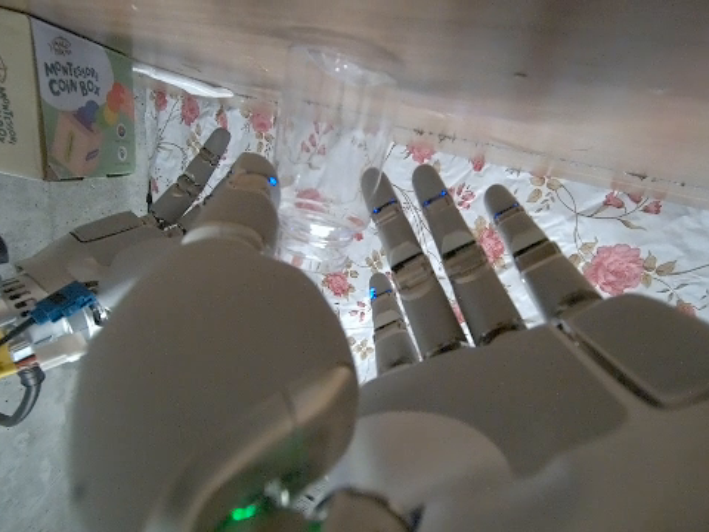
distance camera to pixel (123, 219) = 282 millimetres
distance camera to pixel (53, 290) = 225 millimetres
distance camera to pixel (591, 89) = 100 millimetres
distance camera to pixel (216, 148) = 309 millimetres
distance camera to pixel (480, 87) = 130 millimetres
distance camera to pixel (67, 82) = 254 millimetres
